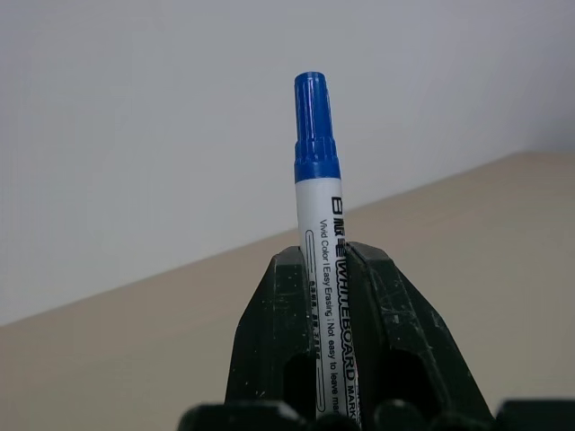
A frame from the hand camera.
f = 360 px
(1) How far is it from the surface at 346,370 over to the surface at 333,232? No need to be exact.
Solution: Roughly 0.04 meters
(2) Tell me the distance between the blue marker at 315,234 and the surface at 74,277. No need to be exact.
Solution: Roughly 0.53 meters
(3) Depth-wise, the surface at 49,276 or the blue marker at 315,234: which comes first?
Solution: The blue marker at 315,234
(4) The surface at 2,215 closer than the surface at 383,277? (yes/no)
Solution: No
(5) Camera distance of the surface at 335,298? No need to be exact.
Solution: Roughly 0.09 meters
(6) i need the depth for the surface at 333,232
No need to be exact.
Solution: Roughly 0.09 meters
